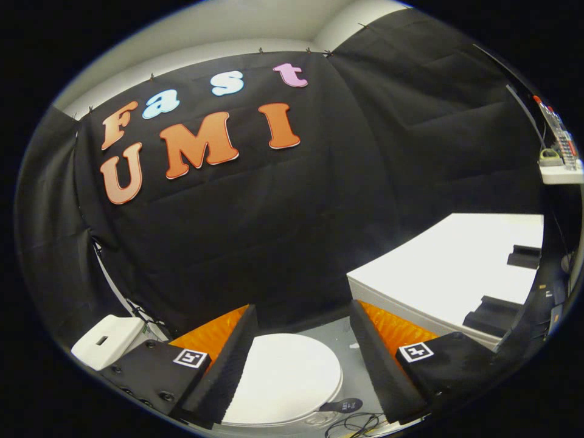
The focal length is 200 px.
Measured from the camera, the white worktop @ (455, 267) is 30.4 centimetres away.
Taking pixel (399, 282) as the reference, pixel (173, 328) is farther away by 86.9 centimetres.
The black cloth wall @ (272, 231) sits 113.6 centimetres from the camera.
